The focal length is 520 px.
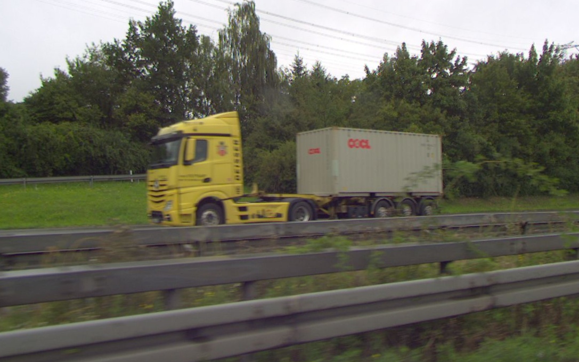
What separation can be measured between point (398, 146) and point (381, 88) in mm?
23896

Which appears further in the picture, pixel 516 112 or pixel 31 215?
pixel 516 112

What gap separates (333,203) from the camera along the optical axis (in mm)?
20100

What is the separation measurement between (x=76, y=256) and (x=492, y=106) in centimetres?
4487

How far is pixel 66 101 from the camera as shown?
1729 inches

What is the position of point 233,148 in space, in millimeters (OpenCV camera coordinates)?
(-1897, -1029, 17326)

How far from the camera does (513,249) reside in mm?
5063

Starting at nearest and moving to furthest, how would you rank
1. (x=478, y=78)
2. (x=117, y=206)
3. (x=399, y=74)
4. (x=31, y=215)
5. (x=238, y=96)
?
(x=31, y=215), (x=117, y=206), (x=399, y=74), (x=478, y=78), (x=238, y=96)

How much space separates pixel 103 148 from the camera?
42.4m

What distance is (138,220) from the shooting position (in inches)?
867

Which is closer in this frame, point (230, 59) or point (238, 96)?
point (238, 96)

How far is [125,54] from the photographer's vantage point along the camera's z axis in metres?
49.5

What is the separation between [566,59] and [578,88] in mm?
6091

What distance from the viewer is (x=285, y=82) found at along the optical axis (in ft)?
186

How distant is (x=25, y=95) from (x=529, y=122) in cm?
4459

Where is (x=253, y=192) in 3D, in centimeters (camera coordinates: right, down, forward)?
(-128, 39, 1799)

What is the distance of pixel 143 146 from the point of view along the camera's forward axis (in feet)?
150

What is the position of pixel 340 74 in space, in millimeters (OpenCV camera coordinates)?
(6776, -13823, 71207)

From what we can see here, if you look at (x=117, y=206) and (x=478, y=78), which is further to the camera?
(x=478, y=78)

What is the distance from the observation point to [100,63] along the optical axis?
47.7 m

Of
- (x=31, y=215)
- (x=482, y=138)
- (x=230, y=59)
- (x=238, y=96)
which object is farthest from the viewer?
(x=230, y=59)

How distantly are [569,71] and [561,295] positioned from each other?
57252 mm

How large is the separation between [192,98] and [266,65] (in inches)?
330
